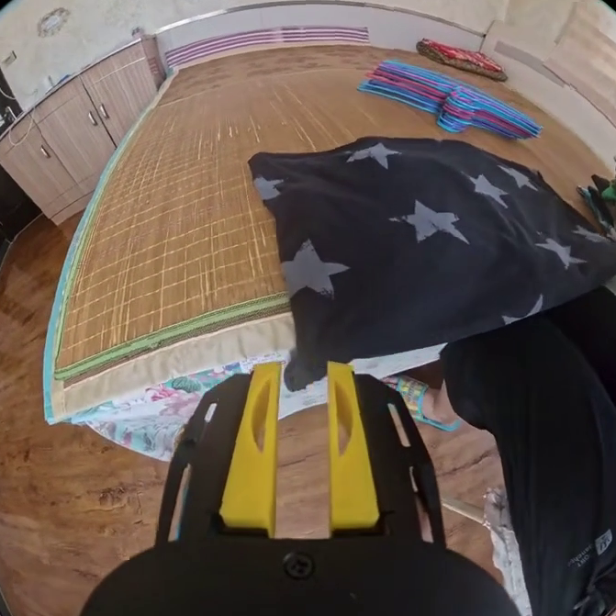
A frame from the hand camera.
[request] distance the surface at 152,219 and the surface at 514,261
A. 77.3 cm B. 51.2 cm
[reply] B.
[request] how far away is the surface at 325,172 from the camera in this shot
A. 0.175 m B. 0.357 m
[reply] B.
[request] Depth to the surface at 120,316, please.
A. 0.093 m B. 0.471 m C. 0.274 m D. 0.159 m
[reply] C.
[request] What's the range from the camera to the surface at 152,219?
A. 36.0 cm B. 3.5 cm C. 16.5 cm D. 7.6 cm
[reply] A.
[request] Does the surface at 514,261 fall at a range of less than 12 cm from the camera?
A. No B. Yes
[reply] A.
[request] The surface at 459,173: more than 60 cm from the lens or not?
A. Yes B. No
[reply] B.
